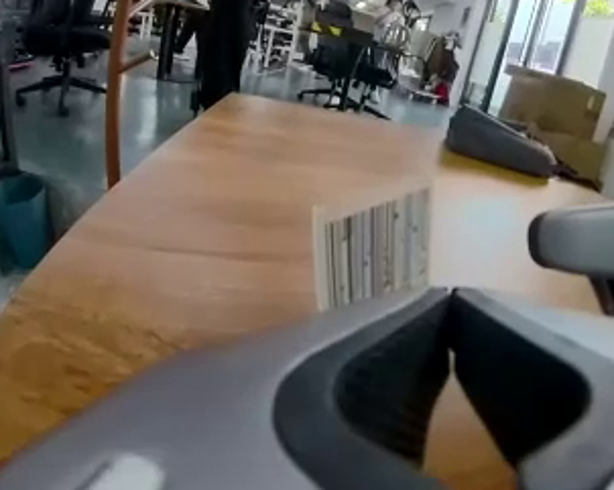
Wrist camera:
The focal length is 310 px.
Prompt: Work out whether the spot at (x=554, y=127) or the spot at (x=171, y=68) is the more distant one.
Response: the spot at (x=171, y=68)

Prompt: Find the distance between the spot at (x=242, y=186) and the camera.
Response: roughly 0.43m

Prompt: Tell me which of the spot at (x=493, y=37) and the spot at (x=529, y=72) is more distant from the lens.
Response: the spot at (x=493, y=37)

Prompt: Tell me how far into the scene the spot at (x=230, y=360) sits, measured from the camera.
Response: roughly 0.08m

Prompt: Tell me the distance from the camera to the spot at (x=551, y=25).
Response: roughly 2.46m

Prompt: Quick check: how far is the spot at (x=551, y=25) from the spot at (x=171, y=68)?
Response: roughly 5.05m

